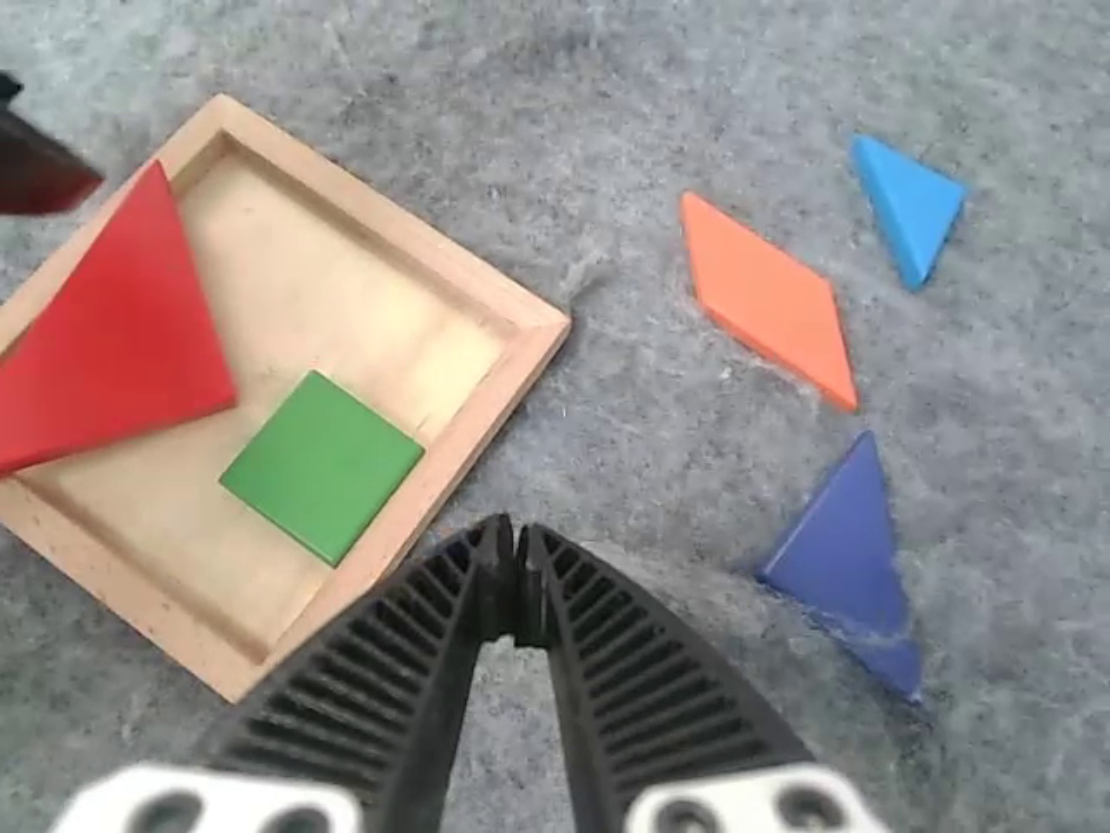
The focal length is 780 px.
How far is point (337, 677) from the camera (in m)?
0.093
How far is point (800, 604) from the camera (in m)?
0.187
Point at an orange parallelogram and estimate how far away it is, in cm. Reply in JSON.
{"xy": [767, 301], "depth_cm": 20.9}
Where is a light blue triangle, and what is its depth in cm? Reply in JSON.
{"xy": [911, 207], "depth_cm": 21.8}
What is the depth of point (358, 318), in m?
0.210
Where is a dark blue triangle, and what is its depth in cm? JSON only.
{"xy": [842, 540], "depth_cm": 19.1}
